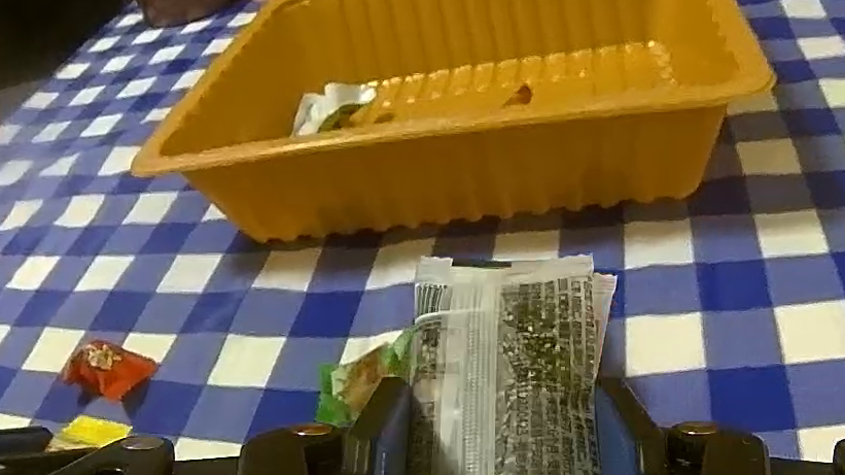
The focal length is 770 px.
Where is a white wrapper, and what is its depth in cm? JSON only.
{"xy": [329, 108], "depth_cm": 42.5}
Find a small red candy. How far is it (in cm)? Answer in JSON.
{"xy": [108, 369], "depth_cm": 28.4}
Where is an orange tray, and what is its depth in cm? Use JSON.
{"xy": [463, 168], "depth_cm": 31.8}
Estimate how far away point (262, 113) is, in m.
0.421
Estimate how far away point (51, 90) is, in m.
0.597
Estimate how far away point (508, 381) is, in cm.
14.1
